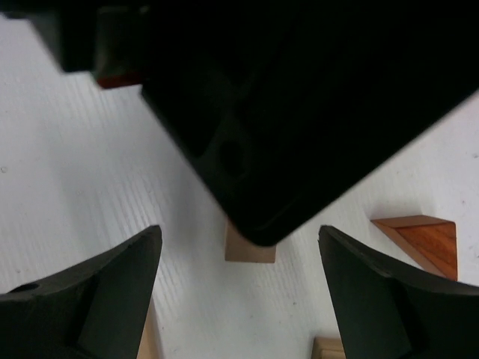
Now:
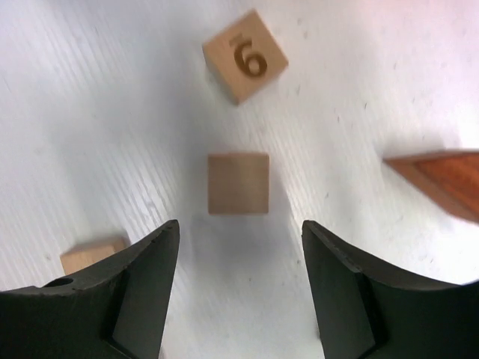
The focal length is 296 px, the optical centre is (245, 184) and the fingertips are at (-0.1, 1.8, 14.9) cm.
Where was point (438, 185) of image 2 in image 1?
[414, 247]
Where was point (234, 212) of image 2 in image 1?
[245, 261]
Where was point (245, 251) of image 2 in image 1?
[249, 292]
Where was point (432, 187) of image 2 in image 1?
[410, 247]
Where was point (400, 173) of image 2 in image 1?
[384, 233]
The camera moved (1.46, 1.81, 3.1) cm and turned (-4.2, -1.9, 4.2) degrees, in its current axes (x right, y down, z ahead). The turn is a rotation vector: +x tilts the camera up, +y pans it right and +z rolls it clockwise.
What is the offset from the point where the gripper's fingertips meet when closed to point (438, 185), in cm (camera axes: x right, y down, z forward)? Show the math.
Same point in image 1: (414, 247)
Lens distortion: small
With the camera's turn undone = (414, 247) rotated by (4.2, 1.9, -4.2) degrees = (429, 213)
Shift in y = 213 - 185 = 28 px
Pixels from centre = 213 - 184 = 29 px
Depth = (focal length * move down - pixels from centre * move ahead) / shift = (296 * 1.81 - 29 * 3.1) / 28 = (535.76 - 89.9) / 28 = 445.86 / 28 = 15.9 cm
Right of the camera: about 10.6 cm
Down from the camera: about 0.0 cm
Offset = (right, down, depth) - fingertips = (10.6, 0.0, 15.9) - (-0.1, 1.8, 14.9) = (10.7, -1.8, 1.0) cm
Is that point where the fingertips would close? no
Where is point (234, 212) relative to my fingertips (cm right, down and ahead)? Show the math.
Same point in image 1: (245, 261)
Lens distortion: small
With the camera's turn undone = (245, 261) rotated by (4.2, 1.9, -4.2) degrees = (260, 238)
Shift in x = 260 - 234 = 26 px
Pixels from centre = 260 - 245 = 15 px
Depth = (focal length * move right - pixels from centre * move ahead) / shift = (296 * 1.46 - 15 * 3.1) / 26 = (432.16 - 46.5) / 26 = 385.66 / 26 = 14.8 cm
Right of the camera = (x - centre x) * depth / focal length = (234 - 245) * 14.8 / 296 = -0.6 cm
Down from the camera = (y - centre y) * depth / focal length = (212 - 184) * 14.8 / 296 = 1.4 cm
Offset = (right, down, depth) - fingertips = (-0.6, 1.4, 14.8) - (-0.1, 1.8, 14.9) = (-0.5, -0.4, -0.1) cm
Is that point where the fingertips would close? yes
